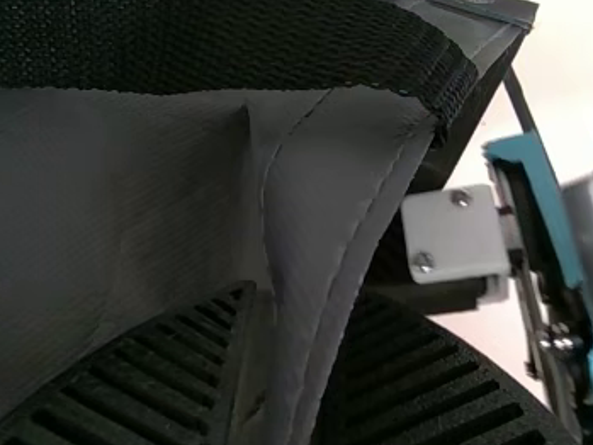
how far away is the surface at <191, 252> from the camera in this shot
In this image, the depth of the surface at <191, 252> is roughly 30.9 cm.
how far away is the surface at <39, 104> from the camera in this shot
In this image, the depth of the surface at <39, 104> is roughly 30.6 cm.
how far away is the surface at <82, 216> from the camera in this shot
In this image, the depth of the surface at <82, 216> is roughly 30.3 cm.
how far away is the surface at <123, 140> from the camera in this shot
In this image, the depth of the surface at <123, 140> is roughly 31.3 cm.
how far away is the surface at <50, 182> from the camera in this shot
In this image, the depth of the surface at <50, 182> is roughly 30.0 cm.
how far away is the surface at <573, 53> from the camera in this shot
In this image, the depth of the surface at <573, 53> is roughly 60.8 cm.
